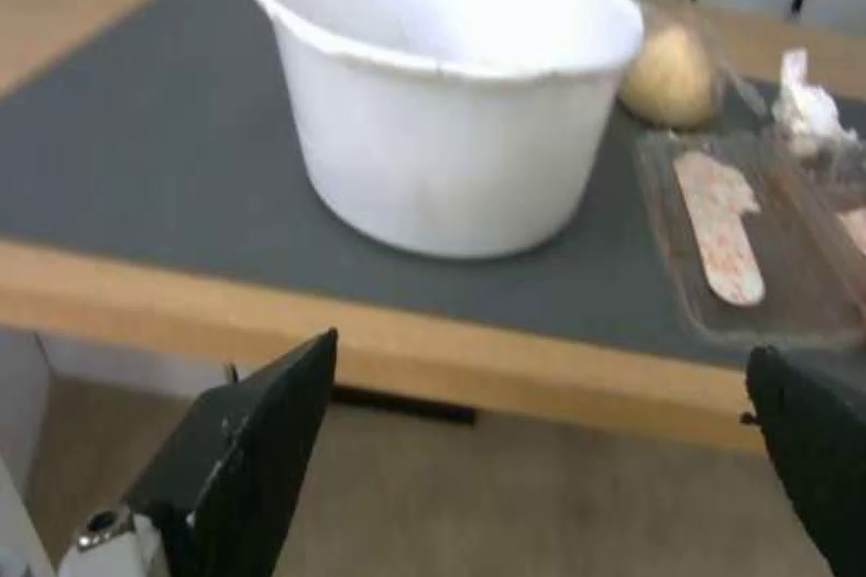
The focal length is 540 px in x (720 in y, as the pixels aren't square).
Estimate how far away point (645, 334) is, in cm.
29.8
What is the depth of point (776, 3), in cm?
300.6
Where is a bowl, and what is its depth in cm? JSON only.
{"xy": [446, 110], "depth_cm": 24.8}
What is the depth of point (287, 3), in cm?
30.5
